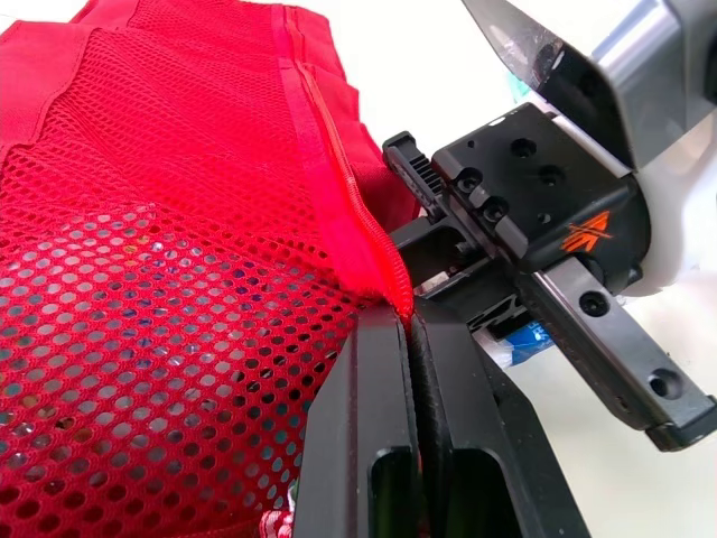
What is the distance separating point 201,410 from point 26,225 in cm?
7.5

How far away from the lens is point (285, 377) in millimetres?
99

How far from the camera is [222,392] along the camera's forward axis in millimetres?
96

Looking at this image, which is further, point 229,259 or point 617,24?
point 229,259

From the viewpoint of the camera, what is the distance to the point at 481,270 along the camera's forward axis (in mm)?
115

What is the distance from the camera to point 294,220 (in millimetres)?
132

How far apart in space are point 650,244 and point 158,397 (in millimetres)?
123

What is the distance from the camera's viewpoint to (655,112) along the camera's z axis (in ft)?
0.249

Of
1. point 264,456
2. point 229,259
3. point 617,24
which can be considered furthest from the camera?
point 229,259

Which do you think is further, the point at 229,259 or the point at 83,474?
the point at 229,259

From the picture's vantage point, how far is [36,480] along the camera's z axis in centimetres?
7.8

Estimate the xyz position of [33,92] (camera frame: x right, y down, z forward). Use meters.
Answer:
(-0.126, -0.069, 0.167)

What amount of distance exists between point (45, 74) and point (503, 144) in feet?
0.613

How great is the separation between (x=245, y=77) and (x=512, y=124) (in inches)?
5.53

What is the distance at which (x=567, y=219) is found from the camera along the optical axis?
0.096m

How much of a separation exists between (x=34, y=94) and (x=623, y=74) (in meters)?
0.196

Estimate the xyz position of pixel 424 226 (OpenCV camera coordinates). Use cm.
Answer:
(1.7, -1.2, 11.9)

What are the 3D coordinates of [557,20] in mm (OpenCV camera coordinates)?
(33, -42, 73)

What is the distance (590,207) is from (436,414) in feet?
0.205

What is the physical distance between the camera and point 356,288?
0.364 feet

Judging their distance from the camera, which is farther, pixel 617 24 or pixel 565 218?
pixel 565 218

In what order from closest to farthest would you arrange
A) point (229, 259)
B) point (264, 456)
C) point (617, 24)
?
point (617, 24) → point (264, 456) → point (229, 259)

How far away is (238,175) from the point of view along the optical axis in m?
0.145
